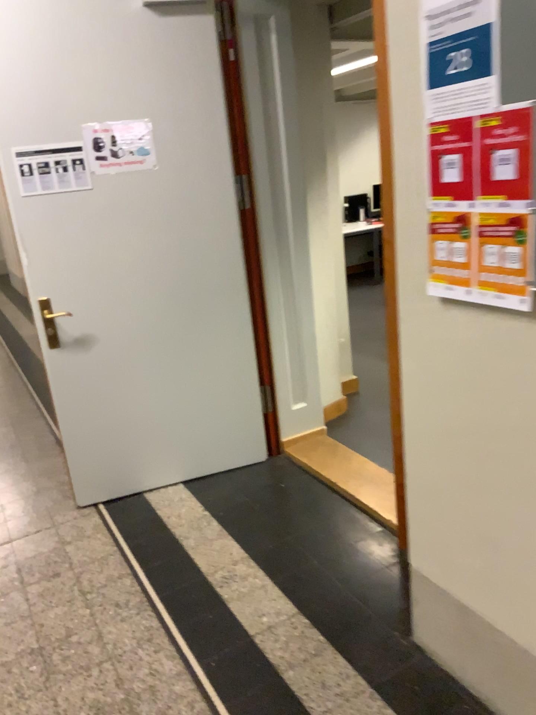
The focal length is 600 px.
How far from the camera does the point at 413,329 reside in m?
1.60

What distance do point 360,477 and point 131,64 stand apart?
219 cm

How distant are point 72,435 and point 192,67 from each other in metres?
1.81

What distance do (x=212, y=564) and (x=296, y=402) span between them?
118cm

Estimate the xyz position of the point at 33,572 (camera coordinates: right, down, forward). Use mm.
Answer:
(-996, 952, 2553)

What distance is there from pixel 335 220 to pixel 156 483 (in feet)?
6.14

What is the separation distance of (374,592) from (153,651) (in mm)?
807

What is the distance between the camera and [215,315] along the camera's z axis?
3020 mm

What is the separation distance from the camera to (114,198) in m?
2.72

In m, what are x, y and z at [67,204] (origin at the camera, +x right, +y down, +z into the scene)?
(-0.89, -0.65, 2.67)

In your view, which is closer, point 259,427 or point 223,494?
point 223,494

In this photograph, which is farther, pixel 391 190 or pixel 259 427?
pixel 259 427

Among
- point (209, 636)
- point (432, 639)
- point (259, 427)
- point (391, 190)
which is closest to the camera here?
point (391, 190)

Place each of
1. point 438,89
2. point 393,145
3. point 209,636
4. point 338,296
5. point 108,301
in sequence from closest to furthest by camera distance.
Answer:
point 438,89 < point 393,145 < point 209,636 < point 108,301 < point 338,296

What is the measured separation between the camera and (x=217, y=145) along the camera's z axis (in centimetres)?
282

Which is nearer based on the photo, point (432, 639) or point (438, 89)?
point (438, 89)

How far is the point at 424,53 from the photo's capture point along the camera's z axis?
1.33 meters

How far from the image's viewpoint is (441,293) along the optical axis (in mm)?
1448

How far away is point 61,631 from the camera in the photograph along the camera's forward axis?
7.19 feet

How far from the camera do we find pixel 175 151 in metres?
2.75

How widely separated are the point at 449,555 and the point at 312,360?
188 centimetres

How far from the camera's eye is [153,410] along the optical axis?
9.96 ft

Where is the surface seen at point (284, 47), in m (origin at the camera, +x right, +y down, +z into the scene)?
(0.09, -1.49, 2.95)
